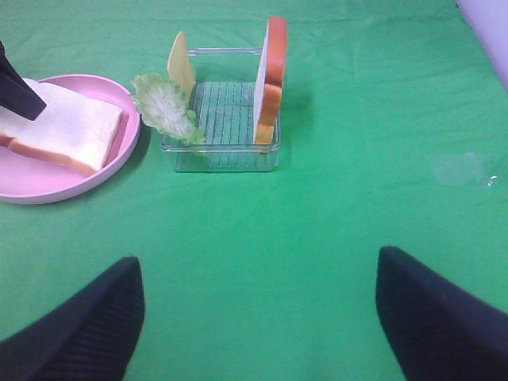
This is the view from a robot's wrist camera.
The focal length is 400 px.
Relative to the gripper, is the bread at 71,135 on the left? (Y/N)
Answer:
Y.
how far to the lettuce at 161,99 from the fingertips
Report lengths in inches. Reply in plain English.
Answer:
Estimated at 14.3 inches.
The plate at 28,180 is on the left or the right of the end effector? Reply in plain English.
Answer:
Left!
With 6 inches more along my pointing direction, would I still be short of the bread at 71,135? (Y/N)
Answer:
Y.
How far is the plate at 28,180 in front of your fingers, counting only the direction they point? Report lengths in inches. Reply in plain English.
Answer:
12.9 inches forward.
